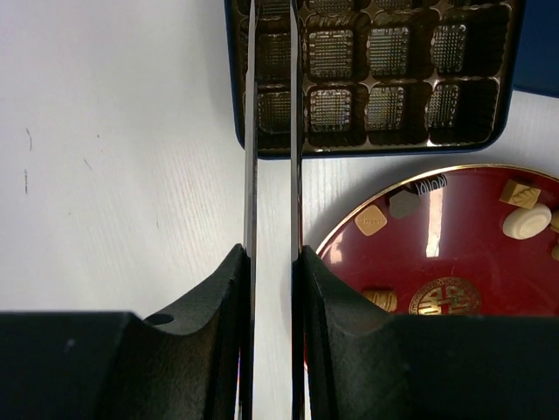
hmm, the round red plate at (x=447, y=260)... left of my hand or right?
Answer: right
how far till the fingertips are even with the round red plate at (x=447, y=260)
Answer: about 88 mm
